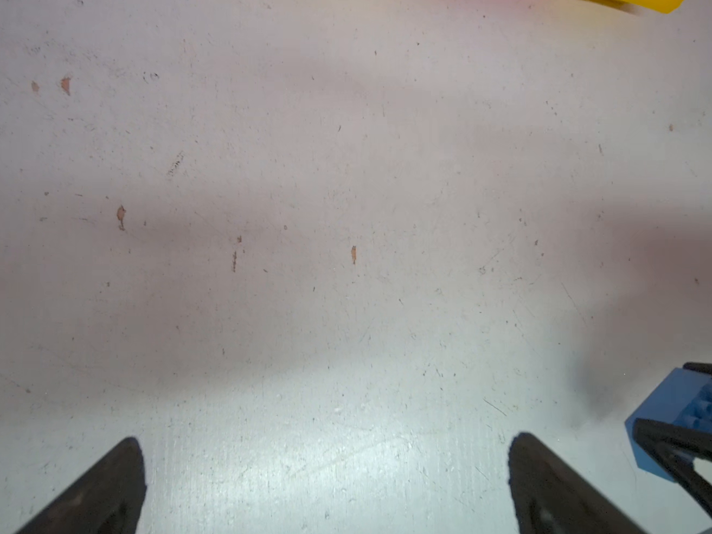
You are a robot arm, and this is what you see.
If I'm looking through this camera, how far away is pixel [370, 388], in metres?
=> 0.211 m.
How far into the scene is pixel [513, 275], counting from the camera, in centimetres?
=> 26.5 cm.
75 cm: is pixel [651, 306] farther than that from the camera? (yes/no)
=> No.
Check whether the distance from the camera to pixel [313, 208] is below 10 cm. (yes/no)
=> No.
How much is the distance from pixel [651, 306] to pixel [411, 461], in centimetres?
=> 24.7 cm.
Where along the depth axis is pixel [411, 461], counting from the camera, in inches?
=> 8.6 in.
